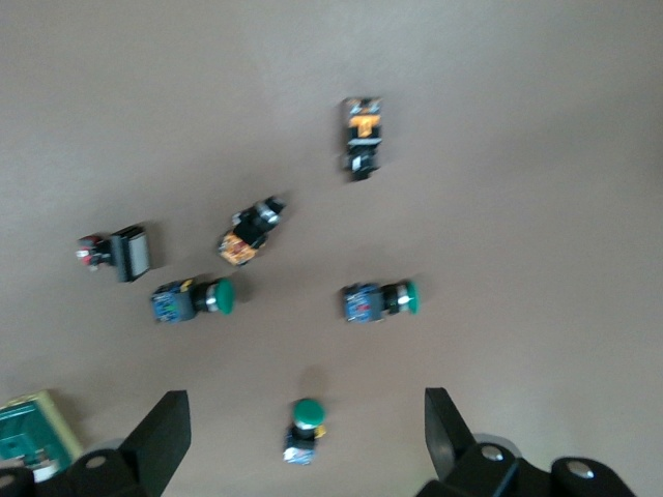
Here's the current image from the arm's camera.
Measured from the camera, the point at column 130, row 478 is 9.5 cm away.
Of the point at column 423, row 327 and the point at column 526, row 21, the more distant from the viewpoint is the point at column 423, row 327.
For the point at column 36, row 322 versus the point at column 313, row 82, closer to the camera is the point at column 313, row 82.
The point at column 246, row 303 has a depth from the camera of 44.5 cm.
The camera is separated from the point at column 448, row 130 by 39.8 cm.
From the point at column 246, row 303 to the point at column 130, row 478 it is 35.4 cm.
